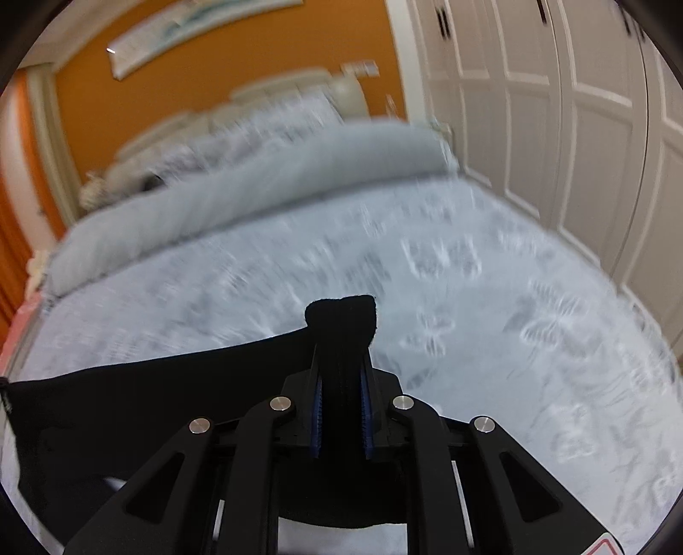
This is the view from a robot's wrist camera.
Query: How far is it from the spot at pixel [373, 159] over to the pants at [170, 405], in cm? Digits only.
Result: 64.1
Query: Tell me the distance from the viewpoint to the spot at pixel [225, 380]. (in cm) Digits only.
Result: 15.9
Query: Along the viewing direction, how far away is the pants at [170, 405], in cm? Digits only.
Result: 14.6
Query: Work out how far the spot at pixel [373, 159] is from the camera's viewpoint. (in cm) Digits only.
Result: 60.2
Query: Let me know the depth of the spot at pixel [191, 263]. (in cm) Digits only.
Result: 54.4
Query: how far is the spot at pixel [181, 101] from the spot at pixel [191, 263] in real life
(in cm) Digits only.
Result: 152.8
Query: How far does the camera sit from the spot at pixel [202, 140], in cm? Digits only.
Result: 92.9
